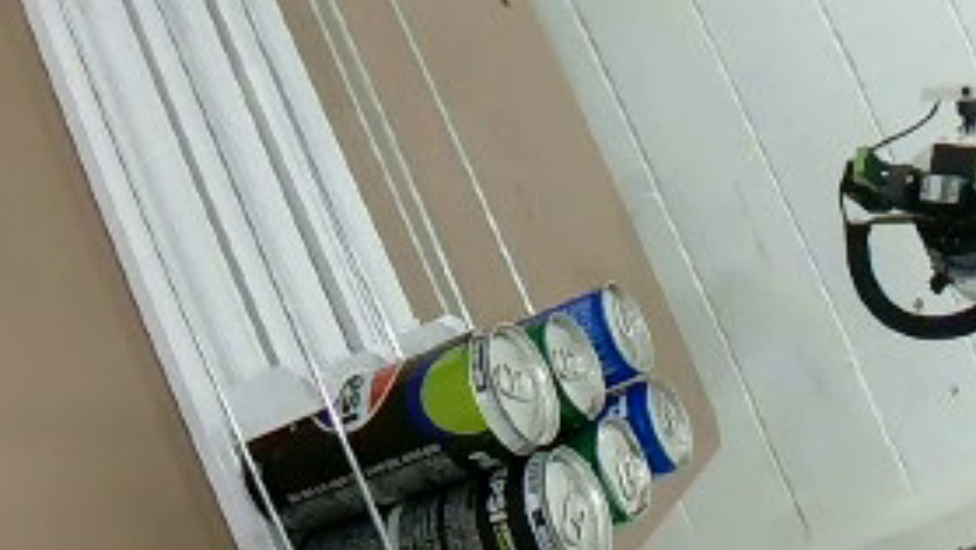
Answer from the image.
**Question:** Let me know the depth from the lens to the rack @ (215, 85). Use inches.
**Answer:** ~26.3in.

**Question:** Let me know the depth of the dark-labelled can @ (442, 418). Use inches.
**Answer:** ~19.6in.

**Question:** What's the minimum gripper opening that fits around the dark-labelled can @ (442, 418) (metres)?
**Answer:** ~0.052m.

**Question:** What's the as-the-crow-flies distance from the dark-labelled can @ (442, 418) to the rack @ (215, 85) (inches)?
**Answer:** ~10.0in.

